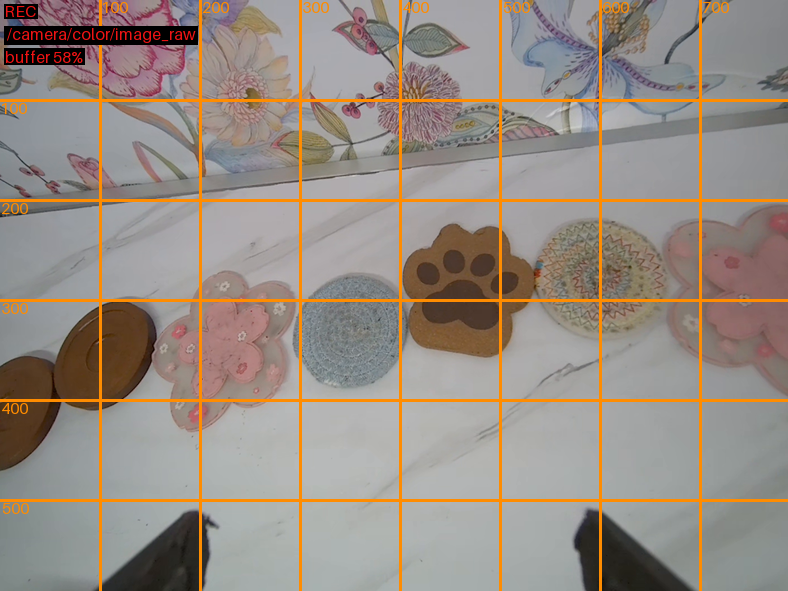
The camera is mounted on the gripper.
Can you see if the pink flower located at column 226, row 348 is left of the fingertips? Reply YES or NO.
YES

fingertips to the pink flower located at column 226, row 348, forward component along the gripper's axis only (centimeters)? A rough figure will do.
26

